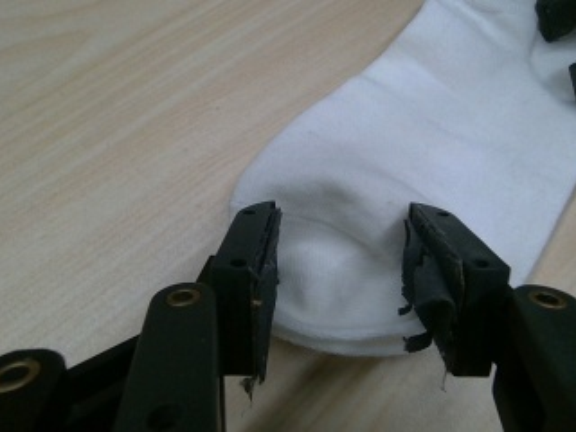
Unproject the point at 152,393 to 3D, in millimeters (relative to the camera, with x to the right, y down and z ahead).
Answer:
(-17, 23, 50)

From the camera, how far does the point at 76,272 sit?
0.111 meters

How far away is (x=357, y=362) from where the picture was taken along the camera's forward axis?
3.72 inches

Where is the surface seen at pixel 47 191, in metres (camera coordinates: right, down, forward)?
(-0.073, -0.007, 0.122)

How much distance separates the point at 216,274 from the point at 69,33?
0.136 m

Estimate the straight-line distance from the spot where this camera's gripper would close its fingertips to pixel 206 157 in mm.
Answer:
54

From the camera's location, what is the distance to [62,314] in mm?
105

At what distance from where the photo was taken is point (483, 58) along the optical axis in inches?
5.87

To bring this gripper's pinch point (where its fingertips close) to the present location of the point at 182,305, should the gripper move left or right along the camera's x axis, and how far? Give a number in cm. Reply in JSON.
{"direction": "left", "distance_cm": 3.4}

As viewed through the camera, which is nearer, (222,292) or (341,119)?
(222,292)

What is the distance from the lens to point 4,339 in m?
0.102

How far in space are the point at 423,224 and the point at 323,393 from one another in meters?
0.050

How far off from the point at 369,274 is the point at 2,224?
0.346 feet

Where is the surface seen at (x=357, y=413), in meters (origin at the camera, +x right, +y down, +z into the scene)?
(0.018, 0.050, 0.097)

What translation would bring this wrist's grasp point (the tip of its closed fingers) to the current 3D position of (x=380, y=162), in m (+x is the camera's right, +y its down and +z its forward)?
(0.011, -0.022, 0.002)

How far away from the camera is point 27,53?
147mm

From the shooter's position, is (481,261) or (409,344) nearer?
(481,261)

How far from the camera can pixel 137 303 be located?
0.108m

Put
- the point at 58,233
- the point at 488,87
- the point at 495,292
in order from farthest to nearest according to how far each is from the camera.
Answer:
the point at 488,87 > the point at 58,233 > the point at 495,292

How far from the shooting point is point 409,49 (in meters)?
0.149

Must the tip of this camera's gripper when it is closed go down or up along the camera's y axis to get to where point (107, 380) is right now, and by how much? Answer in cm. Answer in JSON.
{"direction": "down", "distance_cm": 2.0}

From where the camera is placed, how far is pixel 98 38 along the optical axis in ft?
0.501

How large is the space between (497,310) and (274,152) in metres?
0.070

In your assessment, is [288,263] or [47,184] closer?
[288,263]

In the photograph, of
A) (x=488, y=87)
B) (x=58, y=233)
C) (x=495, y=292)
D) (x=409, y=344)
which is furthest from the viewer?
(x=488, y=87)

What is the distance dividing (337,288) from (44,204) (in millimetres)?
91

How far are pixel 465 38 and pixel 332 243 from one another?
112 millimetres
